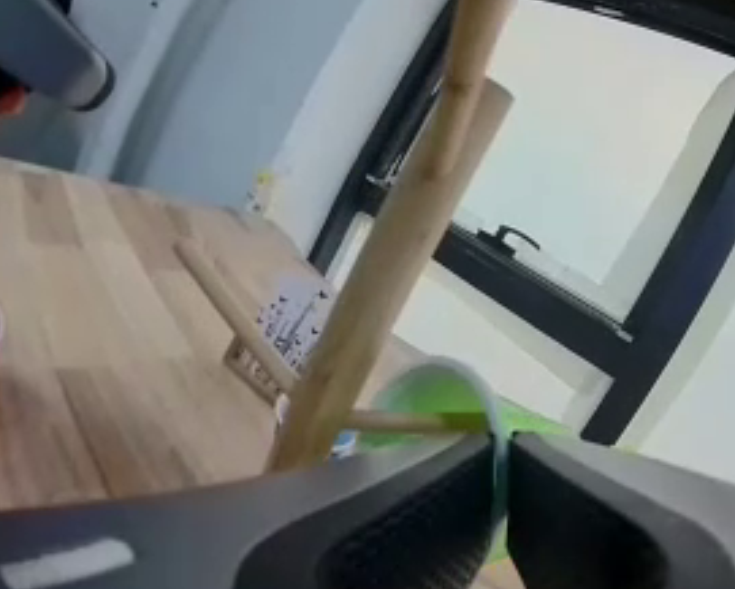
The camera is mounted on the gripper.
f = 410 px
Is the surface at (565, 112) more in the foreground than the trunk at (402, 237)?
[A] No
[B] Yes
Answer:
A
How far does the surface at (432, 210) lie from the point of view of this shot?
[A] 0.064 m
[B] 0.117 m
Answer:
B
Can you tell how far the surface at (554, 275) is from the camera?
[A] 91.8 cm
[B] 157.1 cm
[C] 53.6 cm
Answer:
A
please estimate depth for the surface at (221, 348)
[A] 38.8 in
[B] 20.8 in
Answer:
B
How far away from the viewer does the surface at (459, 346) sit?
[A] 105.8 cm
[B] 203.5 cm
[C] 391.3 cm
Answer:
A
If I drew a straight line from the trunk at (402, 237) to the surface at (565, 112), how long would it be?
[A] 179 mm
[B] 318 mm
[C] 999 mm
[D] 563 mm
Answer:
C
